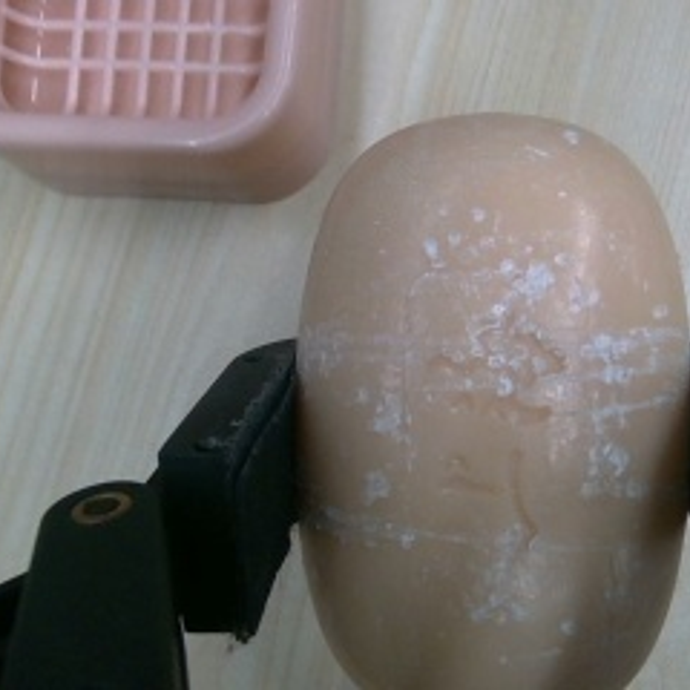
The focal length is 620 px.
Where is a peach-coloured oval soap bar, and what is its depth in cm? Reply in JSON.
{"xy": [495, 329], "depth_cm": 7.3}
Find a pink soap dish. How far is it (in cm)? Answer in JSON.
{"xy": [136, 96], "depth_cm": 14.7}
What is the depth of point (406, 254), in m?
0.076
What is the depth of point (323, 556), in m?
0.081
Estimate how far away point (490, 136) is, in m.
0.080
